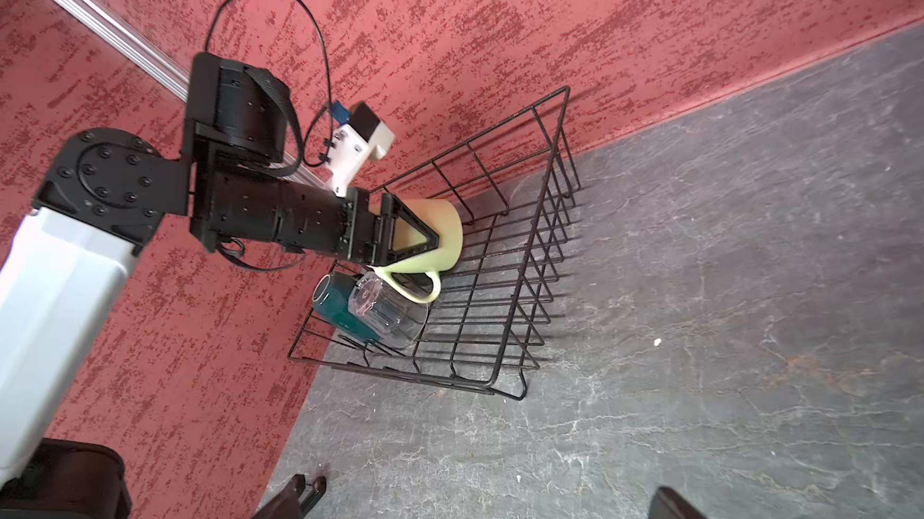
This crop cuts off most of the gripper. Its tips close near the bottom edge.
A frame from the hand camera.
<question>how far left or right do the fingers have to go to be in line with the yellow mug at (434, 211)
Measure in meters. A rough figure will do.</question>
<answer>Left 0.04 meters.</answer>
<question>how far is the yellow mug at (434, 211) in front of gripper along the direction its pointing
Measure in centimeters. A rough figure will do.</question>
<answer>Approximately 35 centimeters.</answer>
